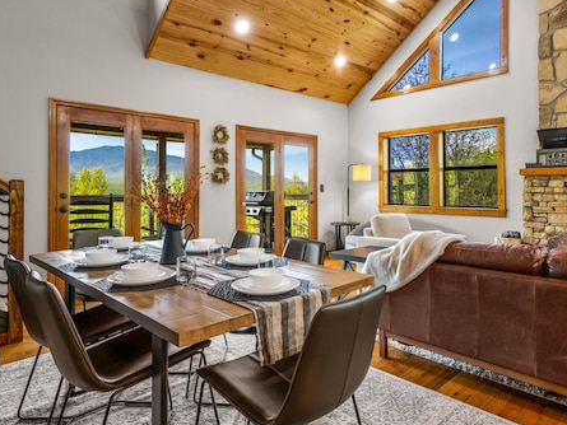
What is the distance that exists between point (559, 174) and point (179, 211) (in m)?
4.45

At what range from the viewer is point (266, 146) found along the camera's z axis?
6040 mm

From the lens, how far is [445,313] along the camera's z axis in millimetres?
2285

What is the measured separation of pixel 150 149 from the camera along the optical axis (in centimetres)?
498

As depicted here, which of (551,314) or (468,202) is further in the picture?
(468,202)

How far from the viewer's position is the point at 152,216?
16.0ft

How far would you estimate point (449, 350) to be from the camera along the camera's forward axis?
2.29 m

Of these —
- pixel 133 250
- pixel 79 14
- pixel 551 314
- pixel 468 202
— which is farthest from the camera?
pixel 468 202

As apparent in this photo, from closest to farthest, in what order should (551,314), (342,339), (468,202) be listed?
(342,339) < (551,314) < (468,202)

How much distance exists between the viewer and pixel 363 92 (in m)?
6.88

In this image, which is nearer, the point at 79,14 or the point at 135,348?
the point at 135,348

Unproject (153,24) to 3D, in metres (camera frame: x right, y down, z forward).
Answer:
(-1.41, -2.07, 4.78)

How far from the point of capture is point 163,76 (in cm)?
502

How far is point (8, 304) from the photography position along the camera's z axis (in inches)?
134

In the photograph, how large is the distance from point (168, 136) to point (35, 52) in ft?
4.76

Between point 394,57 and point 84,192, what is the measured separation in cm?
479

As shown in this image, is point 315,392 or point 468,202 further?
point 468,202

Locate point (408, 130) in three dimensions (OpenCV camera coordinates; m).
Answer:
(1.94, -1.28, 6.23)

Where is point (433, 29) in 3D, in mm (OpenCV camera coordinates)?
(2216, -2689, 5875)

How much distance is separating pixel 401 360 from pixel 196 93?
159 inches

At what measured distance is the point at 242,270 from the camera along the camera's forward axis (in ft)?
6.75

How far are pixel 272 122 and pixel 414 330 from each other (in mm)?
4229

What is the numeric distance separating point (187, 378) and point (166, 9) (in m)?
3.68
